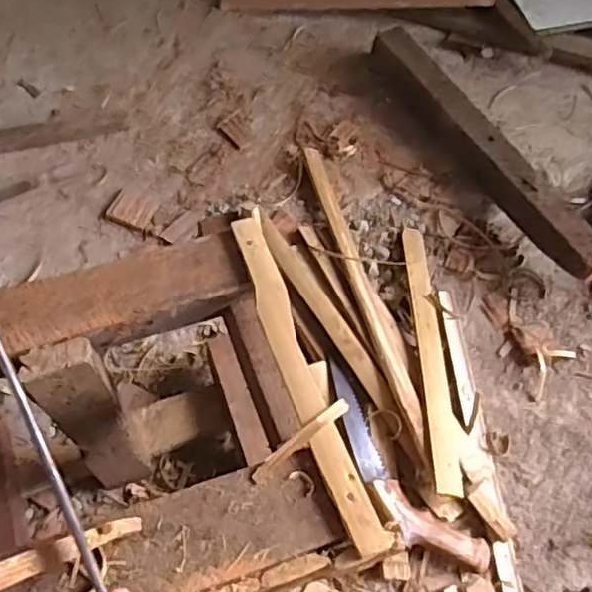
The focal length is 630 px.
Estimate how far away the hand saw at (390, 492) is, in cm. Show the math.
Endpoints: (329, 374), (489, 566)
True span ~ 30.1 cm
Apparent span = sqrt((489 - 329)**2 + (566 - 374)**2) = 250 px
Distance from the camera = focal length * true span / apparent span = 630 * 30.1 / 250 = 75.9 cm
